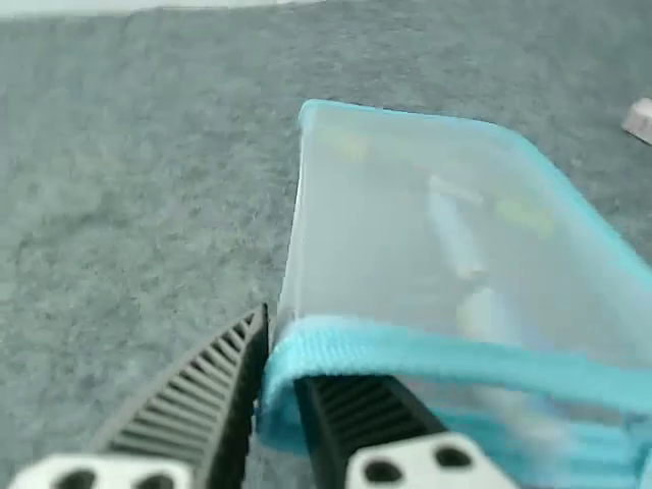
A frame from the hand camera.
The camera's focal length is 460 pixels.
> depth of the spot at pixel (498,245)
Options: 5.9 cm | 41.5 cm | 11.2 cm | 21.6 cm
21.6 cm
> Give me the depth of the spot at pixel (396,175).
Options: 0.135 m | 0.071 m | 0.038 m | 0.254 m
0.254 m
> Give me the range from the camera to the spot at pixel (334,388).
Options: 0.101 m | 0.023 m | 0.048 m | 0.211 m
0.101 m
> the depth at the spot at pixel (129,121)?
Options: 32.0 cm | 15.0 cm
32.0 cm
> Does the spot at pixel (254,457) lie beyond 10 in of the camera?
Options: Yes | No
No
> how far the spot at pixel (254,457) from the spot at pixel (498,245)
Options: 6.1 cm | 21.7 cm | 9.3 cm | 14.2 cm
14.2 cm
